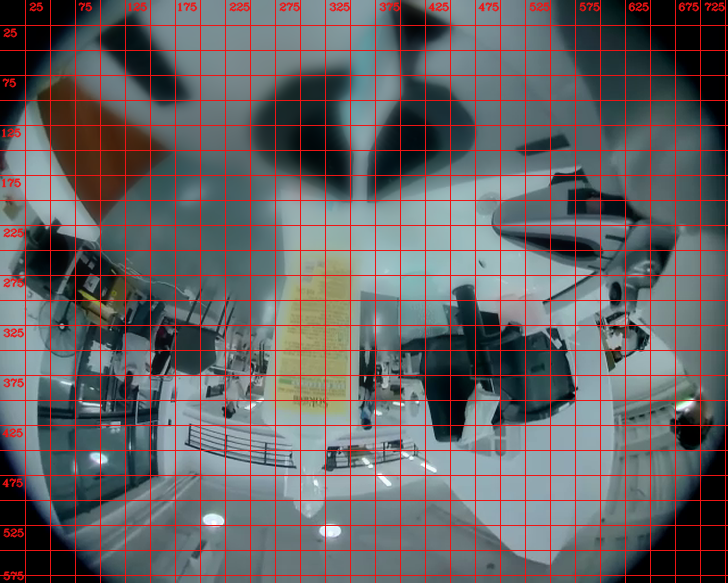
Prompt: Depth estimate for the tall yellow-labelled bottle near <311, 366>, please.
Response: 15.5 centimetres

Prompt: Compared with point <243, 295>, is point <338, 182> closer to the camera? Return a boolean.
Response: true

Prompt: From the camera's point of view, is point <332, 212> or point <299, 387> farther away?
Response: point <332, 212>

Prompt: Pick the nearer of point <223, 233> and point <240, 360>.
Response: point <223, 233>

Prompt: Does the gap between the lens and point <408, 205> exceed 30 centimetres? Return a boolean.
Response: false

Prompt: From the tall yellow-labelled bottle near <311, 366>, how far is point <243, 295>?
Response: 184.3 centimetres

